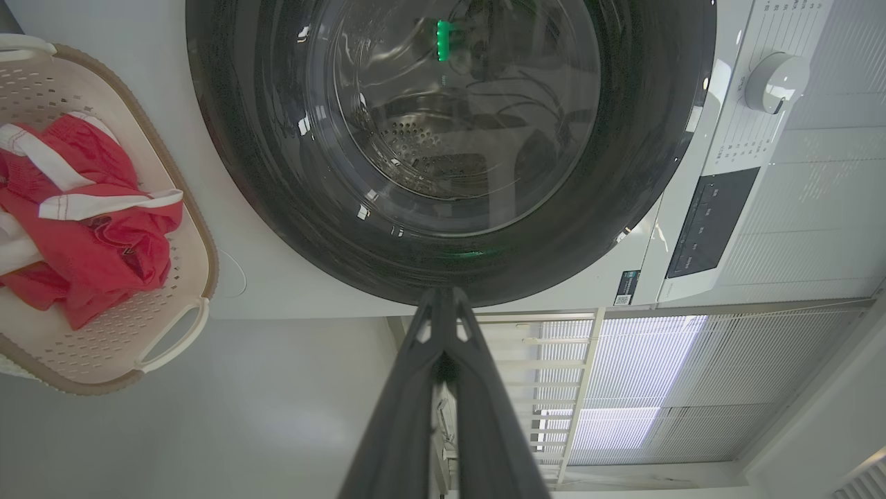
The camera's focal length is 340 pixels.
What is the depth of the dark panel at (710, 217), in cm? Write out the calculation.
Actual size: about 13.8 cm
Opposite edges: (687, 274), (730, 172)
Apparent size = sqrt((730 - 687)^2 + (274 - 172)^2) = 111 px
Distance = focal length * actual size / apparent size = 340 * 13.8 / 111 = 42.3 cm
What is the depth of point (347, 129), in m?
0.389
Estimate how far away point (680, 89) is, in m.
0.287
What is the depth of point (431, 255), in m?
0.424
